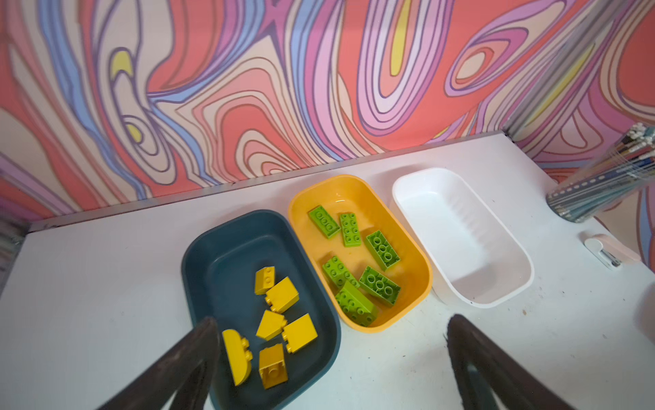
In this photo, of the white tub located at 461,231 and the teal tub located at 219,255, the one closer to the camera is the teal tub.
Out of the spot at pixel 154,357 and the yellow tub located at 354,185, closest to the camera is the spot at pixel 154,357.
The camera is separated from the spot at pixel 527,248 by 18.1 inches.
The distance separating the yellow tub located at 354,185 and the spot at pixel 67,209 is roughly 22.1 inches.
The spot at pixel 67,209 is more remote from the camera than the spot at pixel 442,377 by 4.4 inches.
From the lens, the spot at pixel 136,188 is about 18.1 inches away.
